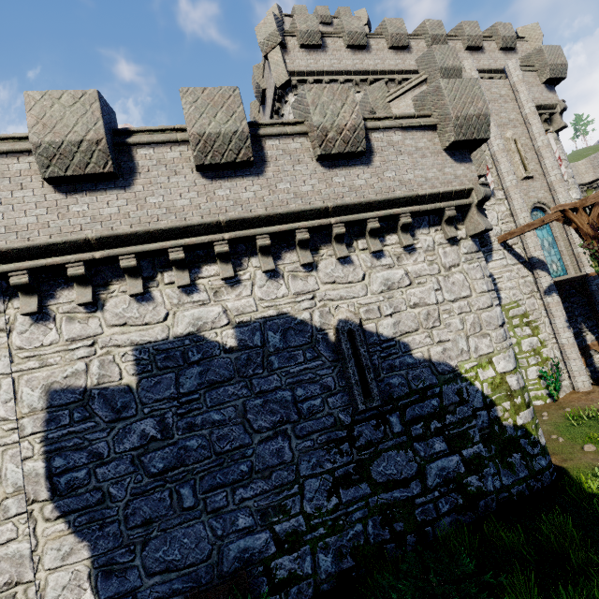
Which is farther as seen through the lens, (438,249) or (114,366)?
(438,249)

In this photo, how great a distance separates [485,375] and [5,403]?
36.6ft

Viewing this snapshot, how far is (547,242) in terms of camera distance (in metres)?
15.3

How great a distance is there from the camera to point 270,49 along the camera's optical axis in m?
17.4

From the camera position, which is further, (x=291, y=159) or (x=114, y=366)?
(x=291, y=159)

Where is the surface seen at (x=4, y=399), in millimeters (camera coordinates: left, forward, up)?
(5769, 5852, -1947)

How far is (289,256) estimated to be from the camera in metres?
7.69

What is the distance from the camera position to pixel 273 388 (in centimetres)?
701

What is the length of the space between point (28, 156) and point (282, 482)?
29.1 ft

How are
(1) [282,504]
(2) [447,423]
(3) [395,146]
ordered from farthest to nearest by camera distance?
1. (3) [395,146]
2. (2) [447,423]
3. (1) [282,504]

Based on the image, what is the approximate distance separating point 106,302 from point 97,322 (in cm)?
45

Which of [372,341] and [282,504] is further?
[372,341]

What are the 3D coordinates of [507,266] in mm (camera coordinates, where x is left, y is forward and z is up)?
(-9919, 14266, 1583)

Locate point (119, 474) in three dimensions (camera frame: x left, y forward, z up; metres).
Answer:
(3.64, 6.06, -3.55)

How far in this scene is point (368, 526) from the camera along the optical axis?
6906mm

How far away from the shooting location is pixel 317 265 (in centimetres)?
781

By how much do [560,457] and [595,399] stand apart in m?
5.49

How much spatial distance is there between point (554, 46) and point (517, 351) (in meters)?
16.8

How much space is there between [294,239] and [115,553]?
7582 millimetres

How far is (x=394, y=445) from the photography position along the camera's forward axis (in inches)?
291

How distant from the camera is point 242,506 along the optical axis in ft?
21.1

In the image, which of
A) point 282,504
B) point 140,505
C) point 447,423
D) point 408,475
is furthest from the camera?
point 447,423

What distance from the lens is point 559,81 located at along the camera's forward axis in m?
16.6
